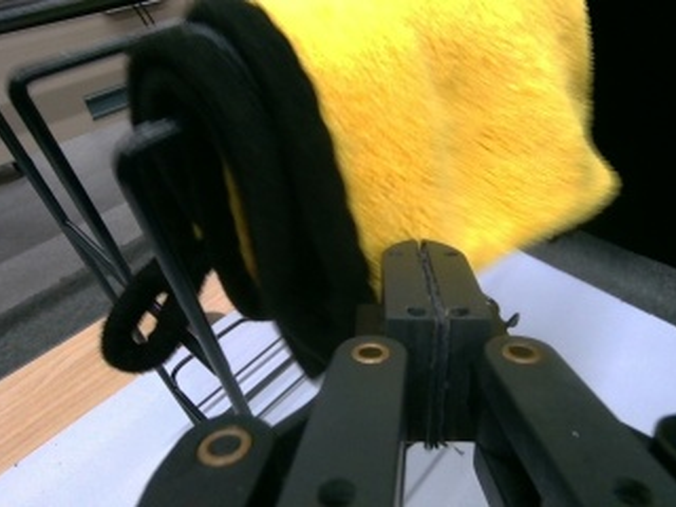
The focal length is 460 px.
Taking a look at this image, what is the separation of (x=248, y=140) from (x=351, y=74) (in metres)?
0.03

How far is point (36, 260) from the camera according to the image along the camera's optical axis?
138.1 centimetres

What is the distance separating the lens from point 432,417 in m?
0.08

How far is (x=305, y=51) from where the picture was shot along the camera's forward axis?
0.321ft

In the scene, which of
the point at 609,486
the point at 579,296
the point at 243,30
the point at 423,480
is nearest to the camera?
the point at 609,486

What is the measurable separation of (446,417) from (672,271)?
1367 millimetres

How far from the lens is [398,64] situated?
4.22 inches

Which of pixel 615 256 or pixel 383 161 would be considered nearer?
pixel 383 161

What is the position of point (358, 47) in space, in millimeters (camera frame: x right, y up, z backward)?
(5, 47, -103)

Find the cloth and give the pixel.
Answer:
(453, 117)

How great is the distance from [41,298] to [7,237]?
0.33m

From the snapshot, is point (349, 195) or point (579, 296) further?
point (579, 296)

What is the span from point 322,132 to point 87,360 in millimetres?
369

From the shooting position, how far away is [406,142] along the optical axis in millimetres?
111

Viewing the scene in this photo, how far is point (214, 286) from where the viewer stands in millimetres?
425

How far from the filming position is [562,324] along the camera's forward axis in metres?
0.37

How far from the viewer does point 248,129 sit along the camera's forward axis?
92mm

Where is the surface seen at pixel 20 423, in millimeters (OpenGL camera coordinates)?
(-232, -125, -350)
